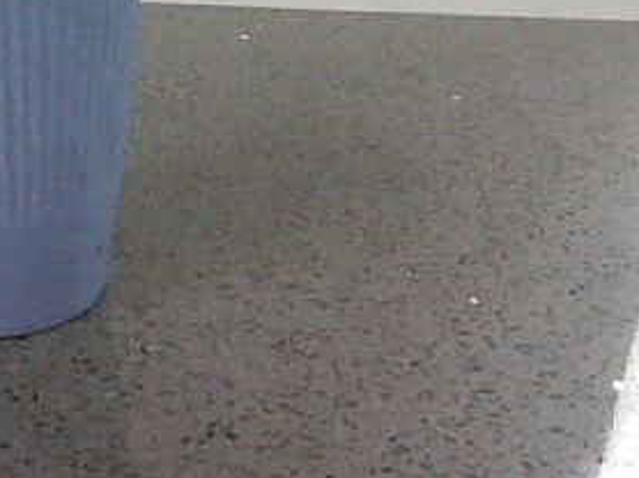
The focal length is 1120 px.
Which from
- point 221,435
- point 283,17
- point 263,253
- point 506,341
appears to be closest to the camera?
point 221,435

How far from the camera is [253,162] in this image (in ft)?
1.242

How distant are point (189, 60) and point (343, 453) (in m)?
0.258

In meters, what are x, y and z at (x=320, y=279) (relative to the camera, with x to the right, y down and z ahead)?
(0.000, 0.011, 0.306)

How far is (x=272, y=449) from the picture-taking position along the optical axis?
0.236 meters

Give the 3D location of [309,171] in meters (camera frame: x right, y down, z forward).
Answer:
(-0.004, -0.022, 0.374)

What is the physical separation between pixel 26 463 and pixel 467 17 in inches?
14.67

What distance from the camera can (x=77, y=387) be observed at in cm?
25.0

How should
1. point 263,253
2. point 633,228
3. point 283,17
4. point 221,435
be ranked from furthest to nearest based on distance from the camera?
point 283,17, point 633,228, point 263,253, point 221,435

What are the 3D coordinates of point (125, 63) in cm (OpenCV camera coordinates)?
(-4.3, -3.9, 25.0)

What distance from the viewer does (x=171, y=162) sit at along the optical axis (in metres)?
0.373

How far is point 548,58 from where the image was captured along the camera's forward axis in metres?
0.487

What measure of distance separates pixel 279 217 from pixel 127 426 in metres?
0.116

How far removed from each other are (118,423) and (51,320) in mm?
42

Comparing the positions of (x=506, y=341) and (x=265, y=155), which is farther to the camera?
(x=265, y=155)

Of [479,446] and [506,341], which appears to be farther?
[506,341]

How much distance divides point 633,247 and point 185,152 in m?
0.147

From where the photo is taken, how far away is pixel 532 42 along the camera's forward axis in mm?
510

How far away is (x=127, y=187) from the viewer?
13.81 inches

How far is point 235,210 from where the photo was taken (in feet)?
1.121

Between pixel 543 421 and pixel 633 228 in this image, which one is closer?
pixel 543 421

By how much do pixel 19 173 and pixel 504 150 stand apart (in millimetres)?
210

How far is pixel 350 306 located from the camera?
0.293m
